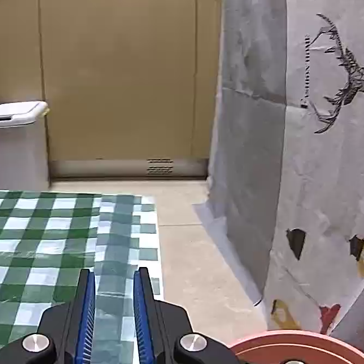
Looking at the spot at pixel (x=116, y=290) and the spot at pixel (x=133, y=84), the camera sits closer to the spot at pixel (x=116, y=290).
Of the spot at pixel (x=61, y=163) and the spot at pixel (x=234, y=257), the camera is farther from the spot at pixel (x=61, y=163).
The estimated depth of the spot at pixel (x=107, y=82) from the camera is one hundred fourteen centimetres.
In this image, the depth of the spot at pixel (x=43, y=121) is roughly one hundred six centimetres.
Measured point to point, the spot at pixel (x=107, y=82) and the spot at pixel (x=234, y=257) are seventy-three centimetres apart.
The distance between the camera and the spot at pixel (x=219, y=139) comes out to one hundred nine centimetres.
